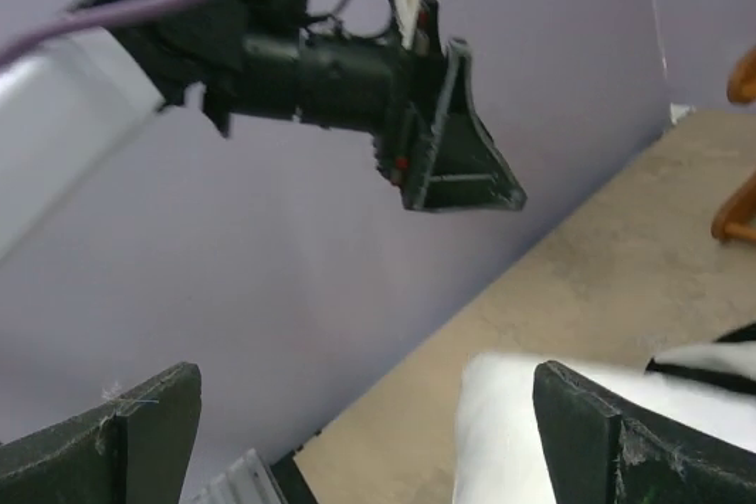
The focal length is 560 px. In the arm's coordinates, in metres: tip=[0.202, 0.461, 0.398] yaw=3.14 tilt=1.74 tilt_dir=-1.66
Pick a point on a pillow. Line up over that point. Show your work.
Pillow: at (498, 480)
Spot straight below the gripper: below the picture
Error right in the picture ≈ -0.005 m
Error up in the picture ≈ 0.058 m
Picture right, in the arm's axes = (cos(yaw), sin(yaw)) = (cos(3.14), sin(3.14)) = (-1.000, 0.002)
Picture up, in the arm's axes = (-sin(yaw), cos(yaw)) = (-0.002, -1.000)
Move = error right * picture right + error up * picture up = -0.005 * (-1.000, 0.002) + 0.058 * (-0.002, -1.000) = (0.005, -0.058) m
New position = tip + move = (0.202, 0.461) + (0.005, -0.058) = (0.207, 0.403) m
Length of the move = sqrt(0.005^2 + (-0.058)^2) = 0.058 m
Lined up before moving (within 0.02 m)? 0.058 >= 0.02, so no
